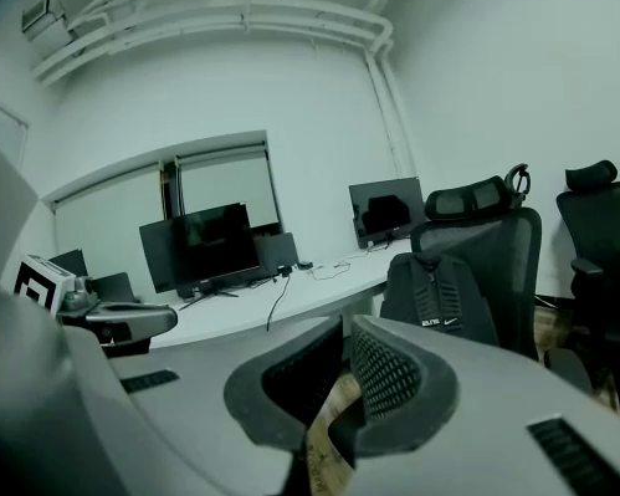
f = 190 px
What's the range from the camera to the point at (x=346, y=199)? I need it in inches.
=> 57.6 inches
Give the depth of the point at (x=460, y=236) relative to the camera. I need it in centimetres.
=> 61.6 centimetres
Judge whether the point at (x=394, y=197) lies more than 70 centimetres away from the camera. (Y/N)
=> Y
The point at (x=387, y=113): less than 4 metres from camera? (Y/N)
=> Y
